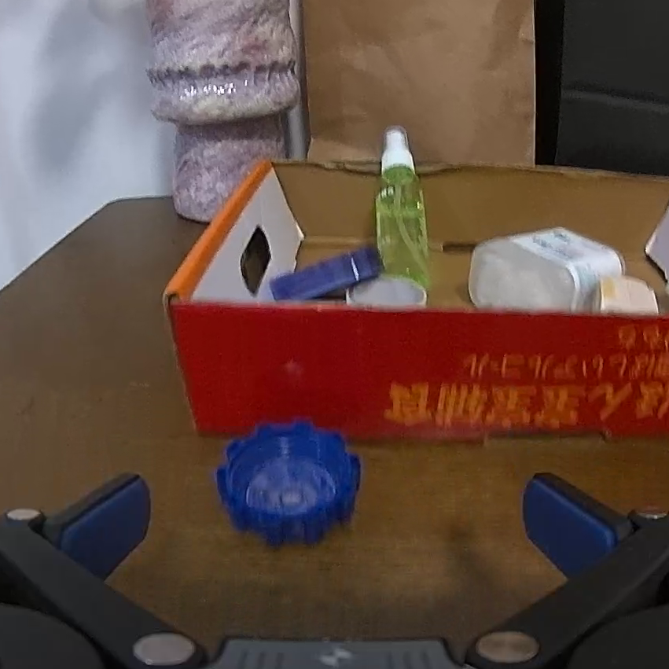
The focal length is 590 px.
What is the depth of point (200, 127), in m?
0.46
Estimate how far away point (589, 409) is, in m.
0.24
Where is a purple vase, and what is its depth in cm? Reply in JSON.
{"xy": [218, 10], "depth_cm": 40.0}
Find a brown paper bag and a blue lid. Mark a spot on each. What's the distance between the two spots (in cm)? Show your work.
Brown paper bag: at (419, 20), depth ≈ 44.6 cm
Blue lid: at (288, 482), depth ≈ 21.8 cm
Gap in the image plane ≈ 33.5 cm
Depth gap = 44.6 - 21.8 = 22.8 cm
Total distance = √(gap in the image plane² + depth gap²) = √(33.5² + 22.8²) = 40.5 cm
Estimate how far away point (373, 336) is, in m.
0.23
